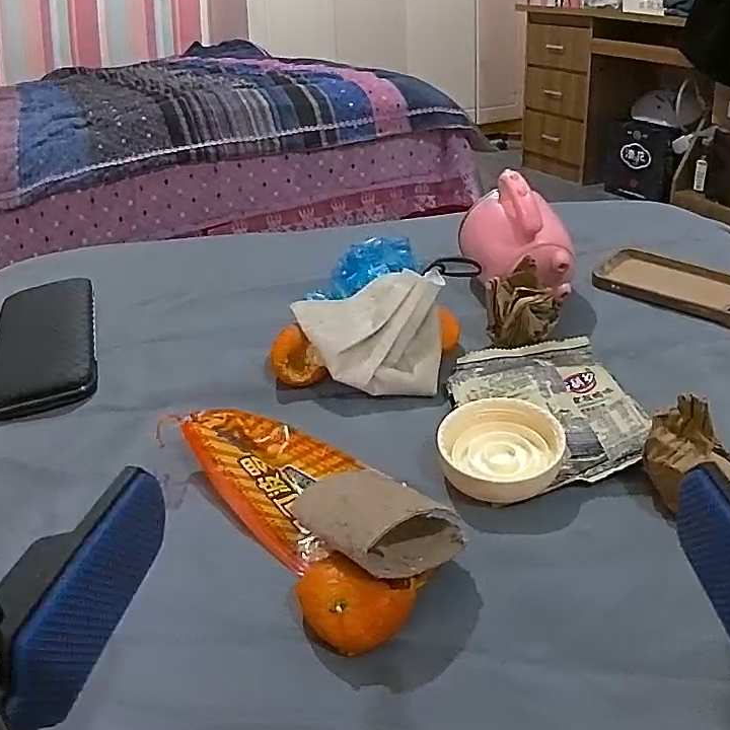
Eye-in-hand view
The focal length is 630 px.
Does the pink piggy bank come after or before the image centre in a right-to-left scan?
Before

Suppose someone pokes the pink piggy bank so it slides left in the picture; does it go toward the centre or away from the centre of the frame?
Toward the centre

